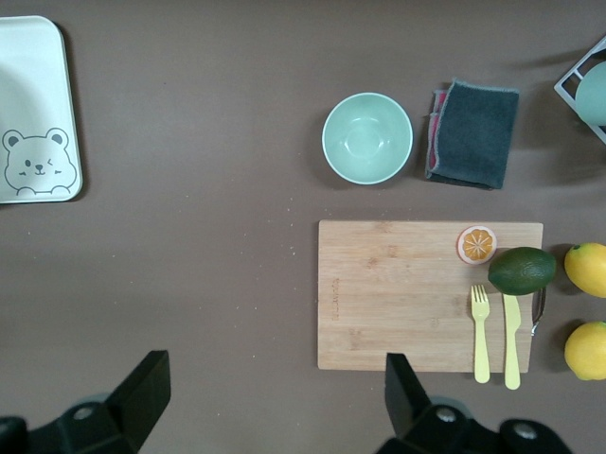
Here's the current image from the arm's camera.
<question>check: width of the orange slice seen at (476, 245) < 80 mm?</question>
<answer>Yes.</answer>
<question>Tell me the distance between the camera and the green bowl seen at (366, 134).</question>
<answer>Depth: 525 mm.</answer>
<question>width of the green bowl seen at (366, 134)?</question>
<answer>Maybe 121 mm.</answer>
